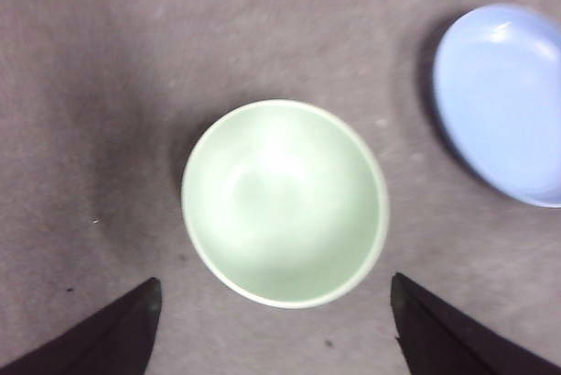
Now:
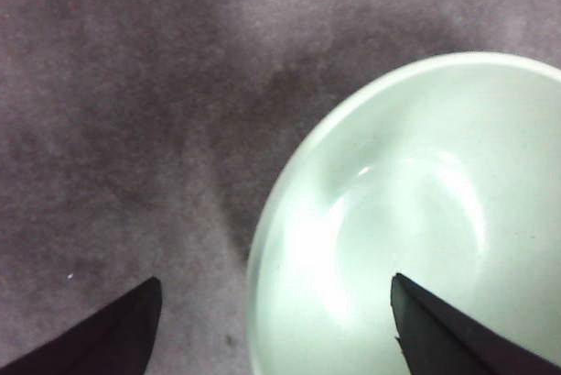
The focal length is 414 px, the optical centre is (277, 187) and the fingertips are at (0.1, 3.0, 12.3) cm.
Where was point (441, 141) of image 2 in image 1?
[279, 145]
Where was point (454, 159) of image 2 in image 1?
[289, 155]
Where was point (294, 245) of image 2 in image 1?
[209, 193]
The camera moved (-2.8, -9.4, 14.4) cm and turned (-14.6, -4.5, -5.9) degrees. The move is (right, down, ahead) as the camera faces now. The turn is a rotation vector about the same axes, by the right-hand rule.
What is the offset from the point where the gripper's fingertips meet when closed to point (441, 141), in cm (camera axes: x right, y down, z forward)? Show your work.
Same point in image 1: (279, 145)
Lens distortion: small
Corrected for the turn = (279, 145) rotated by (14.6, 4.5, 5.9) degrees = (323, 35)
Parallax in x = 323 - 441 = -118 px
Pixels from centre = 323 - 277 = 46 px
Depth = (focal length * move right - pixels from centre * move ahead) / parallax = (414 * (-2.8) - 46 * 14.4) / (-118) = (-1159.2 - 662.4) / (-118) = -1821.6 / (-118) = 15.4 cm
Right of the camera = (x - centre x) * depth / focal length = (441 - 277) * 15.4 / 414 = 6.1 cm
Down from the camera = (y - centre y) * depth / focal length = (141 - 187) * 15.4 / 414 = -1.7 cm
From the fingertips = (right, down, depth) - fingertips = (6.1, -1.7, 15.4) - (0.1, 3.0, 12.3) = (6.0, -4.7, 3.1) cm
Would the fingertips close on that exact spot? no
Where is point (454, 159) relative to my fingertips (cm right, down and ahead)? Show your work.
Same point in image 1: (289, 155)
Lens distortion: small
Corrected for the turn = (289, 155) rotated by (14.6, 4.5, 5.9) degrees = (332, 47)
Parallax in x = 332 - 454 = -122 px
Pixels from centre = 332 - 277 = 55 px
Depth = (focal length * move right - pixels from centre * move ahead) / parallax = (414 * (-2.8) - 55 * 14.4) / (-122) = (-1159.2 - 792) / (-122) = -1951.2 / (-122) = 16.0 cm
Right of the camera = (x - centre x) * depth / focal length = (454 - 277) * 16.0 / 414 = 6.8 cm
Down from the camera = (y - centre y) * depth / focal length = (159 - 187) * 16.0 / 414 = -1.1 cm
From the fingertips = (right, down, depth) - fingertips = (6.8, -1.1, 16.0) - (0.1, 3.0, 12.3) = (6.7, -4.1, 3.7) cm
Would the fingertips close on that exact spot? no
